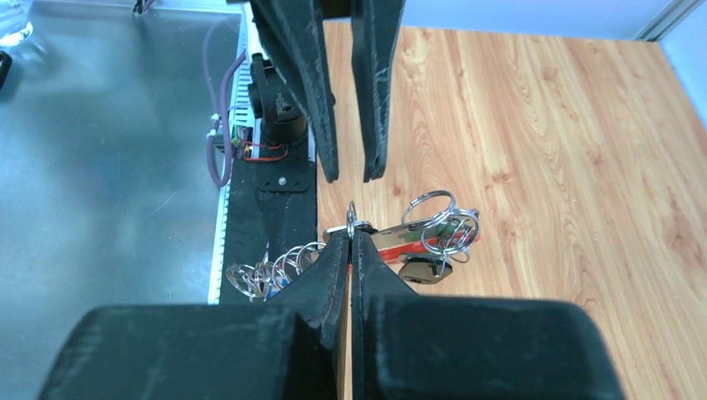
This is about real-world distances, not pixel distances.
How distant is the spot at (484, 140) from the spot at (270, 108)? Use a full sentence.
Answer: The Euclidean distance from the spot at (270, 108) to the spot at (484, 140) measures 35.1 cm.
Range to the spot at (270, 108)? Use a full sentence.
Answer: The depth of the spot at (270, 108) is 40.9 cm.
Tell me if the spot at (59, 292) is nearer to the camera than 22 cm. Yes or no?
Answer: no
